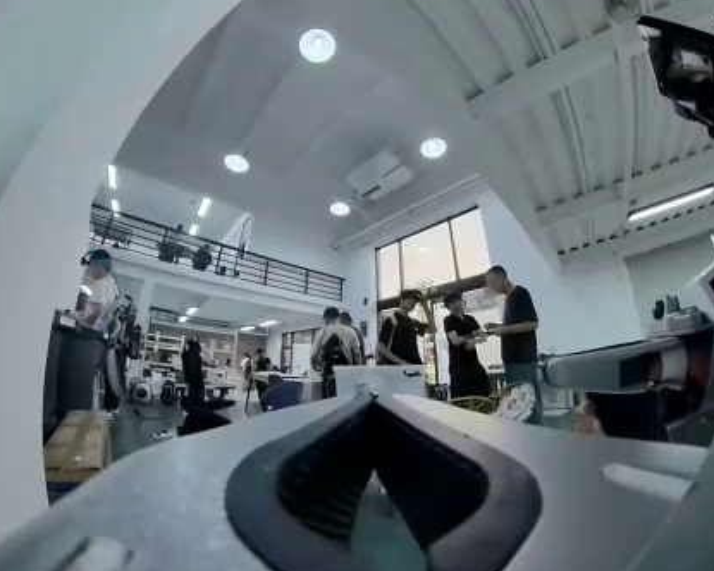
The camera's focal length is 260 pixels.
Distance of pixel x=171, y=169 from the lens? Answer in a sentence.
From the lens, pixel x=171, y=169 is about 5.2 meters away.

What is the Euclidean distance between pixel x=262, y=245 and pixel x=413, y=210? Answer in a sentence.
The Euclidean distance from pixel x=262, y=245 to pixel x=413, y=210 measures 4.1 meters.

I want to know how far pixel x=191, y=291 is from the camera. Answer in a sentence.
The scene depth at pixel x=191, y=291 is 5.3 meters.

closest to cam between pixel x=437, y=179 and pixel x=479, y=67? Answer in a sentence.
Between pixel x=437, y=179 and pixel x=479, y=67, the one closer to the camera is pixel x=479, y=67.

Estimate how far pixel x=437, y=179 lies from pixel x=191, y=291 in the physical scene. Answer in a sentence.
The 3D distance between pixel x=191, y=291 and pixel x=437, y=179 comes to 6.1 meters.

